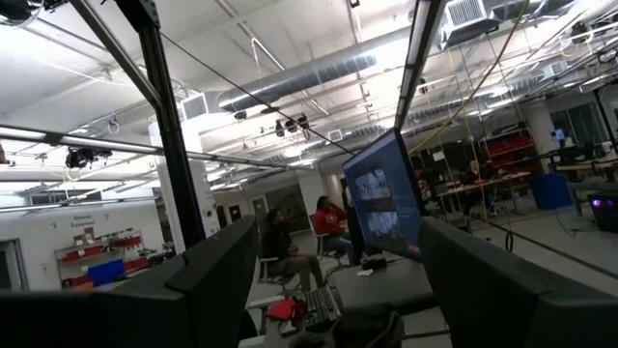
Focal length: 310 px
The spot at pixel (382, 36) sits 328 cm from the camera.
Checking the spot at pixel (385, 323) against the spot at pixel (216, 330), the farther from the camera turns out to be the spot at pixel (385, 323).
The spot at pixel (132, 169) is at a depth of 527 cm.
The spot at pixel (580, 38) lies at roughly 469 cm from the camera.
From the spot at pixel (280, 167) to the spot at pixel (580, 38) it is 503 cm.
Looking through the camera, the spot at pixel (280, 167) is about 542 cm away.
